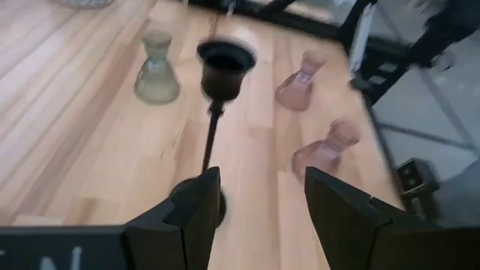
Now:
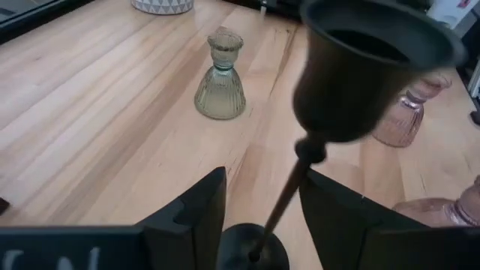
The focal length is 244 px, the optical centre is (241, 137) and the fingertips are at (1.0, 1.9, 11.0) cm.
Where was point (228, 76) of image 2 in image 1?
[162, 67]
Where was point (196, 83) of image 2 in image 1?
[134, 75]
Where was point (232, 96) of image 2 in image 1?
[167, 83]
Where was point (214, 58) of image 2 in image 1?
[148, 54]
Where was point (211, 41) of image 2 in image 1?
[145, 41]
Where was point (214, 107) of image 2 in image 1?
[153, 94]
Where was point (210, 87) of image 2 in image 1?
[147, 78]
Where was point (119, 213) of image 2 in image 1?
[86, 190]
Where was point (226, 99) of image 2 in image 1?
[162, 87]
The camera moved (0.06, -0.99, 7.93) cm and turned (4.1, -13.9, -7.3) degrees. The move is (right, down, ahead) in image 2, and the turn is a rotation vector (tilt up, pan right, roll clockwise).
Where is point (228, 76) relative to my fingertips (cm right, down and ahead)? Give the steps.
Same point in image 1: (162, 67)
Lens distortion: small
Without the rotation = (162, 67) rotated by (-4.1, 13.9, 7.3) degrees = (232, 83)
Parallax in y = 83 - 76 = 7 px, too small to triangulate
Depth ≈ 29.1 cm
Right of the camera = (x - centre x) · depth / focal length = (228 - 241) · 29.1 / 244 = -1.6 cm
Down from the camera = (y - centre y) · depth / focal length = (76 - 137) · 29.1 / 244 = -7.3 cm
From the fingertips = (right, down, depth) - fingertips = (-1.6, -7.3, 29.1) - (1.0, 1.9, 11.0) = (-2.6, -9.2, 18.1) cm
If I closed now, would that point be between the fingertips? no
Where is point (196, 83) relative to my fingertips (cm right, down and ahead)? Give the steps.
Same point in image 1: (134, 75)
Lens distortion: small, but there's too little parallax to triangulate reliably
Depth ≈ 35.0 cm
Right of the camera = (x - centre x) · depth / focal length = (196 - 241) · 35.0 / 244 = -6.5 cm
Down from the camera = (y - centre y) · depth / focal length = (83 - 137) · 35.0 / 244 = -7.7 cm
From the fingertips = (right, down, depth) - fingertips = (-6.5, -7.7, 35.0) - (1.0, 1.9, 11.0) = (-7.5, -9.6, 24.0) cm
If I closed now, would that point be between the fingertips? no
